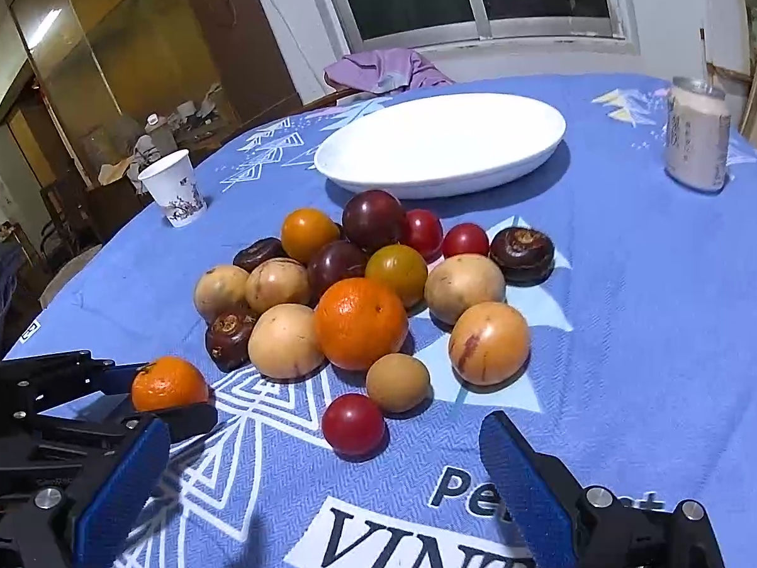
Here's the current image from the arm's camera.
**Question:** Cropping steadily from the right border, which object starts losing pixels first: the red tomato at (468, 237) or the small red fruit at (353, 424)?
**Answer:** the red tomato

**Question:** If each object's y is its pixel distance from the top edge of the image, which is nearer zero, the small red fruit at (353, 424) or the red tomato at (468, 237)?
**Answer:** the red tomato

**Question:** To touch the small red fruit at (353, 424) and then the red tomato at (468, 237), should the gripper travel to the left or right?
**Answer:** right

